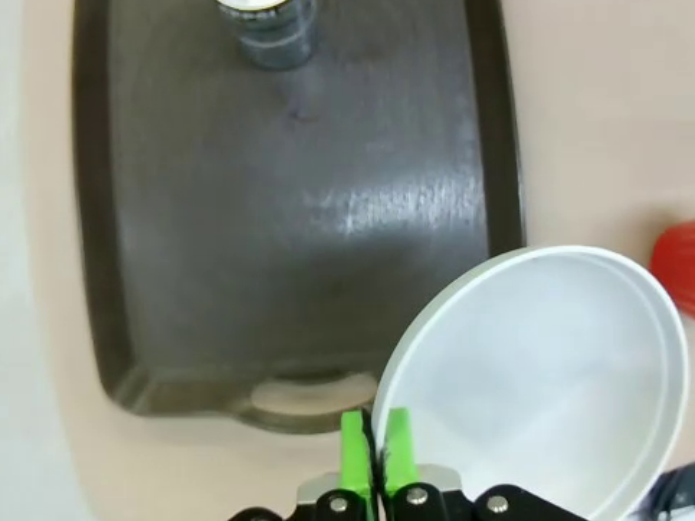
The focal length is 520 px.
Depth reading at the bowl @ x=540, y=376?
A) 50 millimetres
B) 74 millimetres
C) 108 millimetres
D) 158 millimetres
D) 158 millimetres
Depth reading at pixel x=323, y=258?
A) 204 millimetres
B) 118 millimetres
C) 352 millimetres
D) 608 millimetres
C) 352 millimetres
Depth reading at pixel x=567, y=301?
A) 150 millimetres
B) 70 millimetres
A) 150 millimetres
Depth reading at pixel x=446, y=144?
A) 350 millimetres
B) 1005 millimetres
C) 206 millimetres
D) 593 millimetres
A) 350 millimetres
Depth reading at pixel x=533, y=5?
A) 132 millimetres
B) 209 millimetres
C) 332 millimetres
C) 332 millimetres
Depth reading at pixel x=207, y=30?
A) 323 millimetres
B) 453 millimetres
A) 323 millimetres
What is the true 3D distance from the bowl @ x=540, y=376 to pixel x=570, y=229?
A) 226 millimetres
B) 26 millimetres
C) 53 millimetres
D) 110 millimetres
A) 226 millimetres
